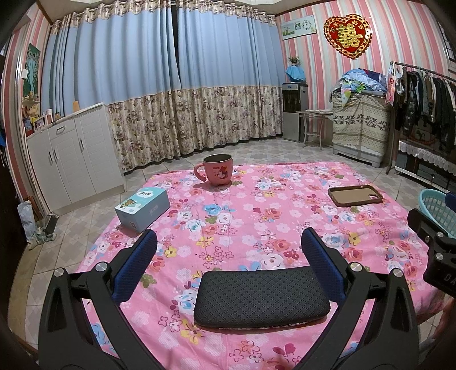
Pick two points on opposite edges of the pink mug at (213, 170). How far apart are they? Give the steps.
Physical span ≈ 9.3 cm
Edge pixels: (213, 154), (213, 186)
Span in the image = 186 - 154 = 32 px
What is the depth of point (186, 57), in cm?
194.3
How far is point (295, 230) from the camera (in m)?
0.288
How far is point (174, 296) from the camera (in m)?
0.184
